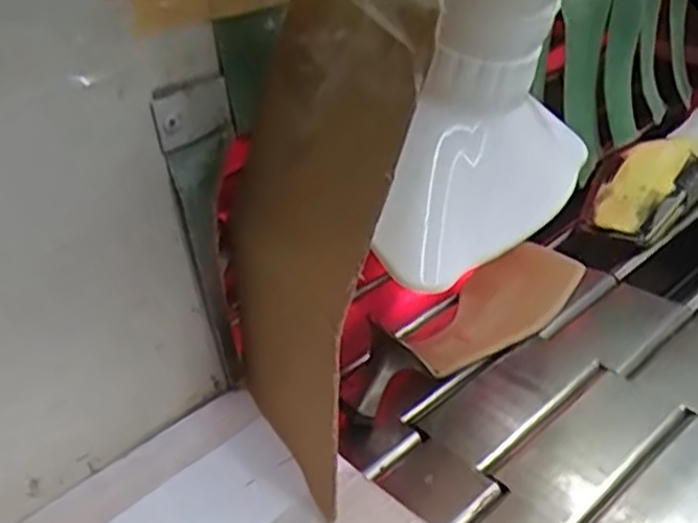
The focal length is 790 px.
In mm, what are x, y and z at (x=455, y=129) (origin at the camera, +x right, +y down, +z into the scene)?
(57, -70, 415)

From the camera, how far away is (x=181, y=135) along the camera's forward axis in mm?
389

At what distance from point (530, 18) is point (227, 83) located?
152 mm

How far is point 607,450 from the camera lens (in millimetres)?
473

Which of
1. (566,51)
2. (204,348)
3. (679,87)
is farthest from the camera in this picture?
(679,87)

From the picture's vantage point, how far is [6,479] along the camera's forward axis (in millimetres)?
392

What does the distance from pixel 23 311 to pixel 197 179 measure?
0.103 m

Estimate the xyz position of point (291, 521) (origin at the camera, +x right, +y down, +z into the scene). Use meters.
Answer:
(-0.028, 0.128, 0.389)

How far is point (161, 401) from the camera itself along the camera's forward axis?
0.444 metres

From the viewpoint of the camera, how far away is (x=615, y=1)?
2.005ft

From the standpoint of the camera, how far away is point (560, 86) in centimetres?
59.4

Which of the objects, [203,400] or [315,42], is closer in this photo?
[315,42]

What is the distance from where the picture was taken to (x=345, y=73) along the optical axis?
13.46 inches

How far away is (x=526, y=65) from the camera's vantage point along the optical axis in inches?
15.91

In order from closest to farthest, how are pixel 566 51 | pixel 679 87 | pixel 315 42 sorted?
pixel 315 42 → pixel 566 51 → pixel 679 87

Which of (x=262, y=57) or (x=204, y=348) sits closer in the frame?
(x=262, y=57)

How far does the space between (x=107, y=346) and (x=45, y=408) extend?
0.041 metres

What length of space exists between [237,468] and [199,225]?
129 mm

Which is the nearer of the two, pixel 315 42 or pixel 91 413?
pixel 315 42

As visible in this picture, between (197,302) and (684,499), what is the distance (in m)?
0.295

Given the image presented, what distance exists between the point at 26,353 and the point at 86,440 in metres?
0.066

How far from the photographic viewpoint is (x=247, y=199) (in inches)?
16.43

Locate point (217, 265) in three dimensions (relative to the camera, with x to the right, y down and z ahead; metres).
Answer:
(-0.072, 0.002, 0.435)
